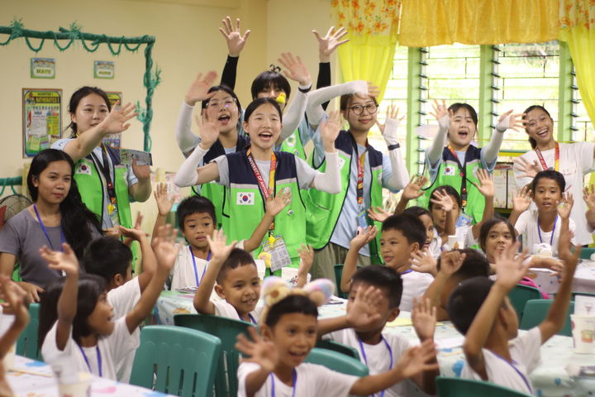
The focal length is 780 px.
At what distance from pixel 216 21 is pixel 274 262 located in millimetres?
5147

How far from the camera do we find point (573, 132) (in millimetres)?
7695

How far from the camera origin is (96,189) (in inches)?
178

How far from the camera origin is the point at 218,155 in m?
4.84

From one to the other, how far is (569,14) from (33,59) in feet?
17.1

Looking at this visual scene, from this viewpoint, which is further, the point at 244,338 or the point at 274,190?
the point at 274,190

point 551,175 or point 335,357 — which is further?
point 551,175

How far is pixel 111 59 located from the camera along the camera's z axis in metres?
8.13

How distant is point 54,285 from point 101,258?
78 centimetres

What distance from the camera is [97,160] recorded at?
4570 mm

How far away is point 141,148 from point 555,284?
5.18 meters

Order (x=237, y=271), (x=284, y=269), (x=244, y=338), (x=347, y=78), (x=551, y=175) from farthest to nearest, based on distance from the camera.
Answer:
(x=347, y=78), (x=551, y=175), (x=284, y=269), (x=237, y=271), (x=244, y=338)

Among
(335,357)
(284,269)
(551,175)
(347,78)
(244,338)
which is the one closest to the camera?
(244,338)

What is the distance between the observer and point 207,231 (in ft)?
13.9

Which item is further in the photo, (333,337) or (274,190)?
(274,190)

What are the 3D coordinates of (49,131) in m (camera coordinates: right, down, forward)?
(-2.47, -0.67, 7.79)

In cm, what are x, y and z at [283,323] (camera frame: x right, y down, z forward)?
(-4, 38, 235)

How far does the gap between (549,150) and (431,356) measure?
438 cm

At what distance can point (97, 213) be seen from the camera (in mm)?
4500

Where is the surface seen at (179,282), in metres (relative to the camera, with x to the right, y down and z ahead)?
(-0.64, 0.46, 4.26)

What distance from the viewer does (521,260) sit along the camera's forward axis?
96.5 inches

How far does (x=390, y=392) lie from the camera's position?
279cm

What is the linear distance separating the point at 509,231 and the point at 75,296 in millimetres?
2772
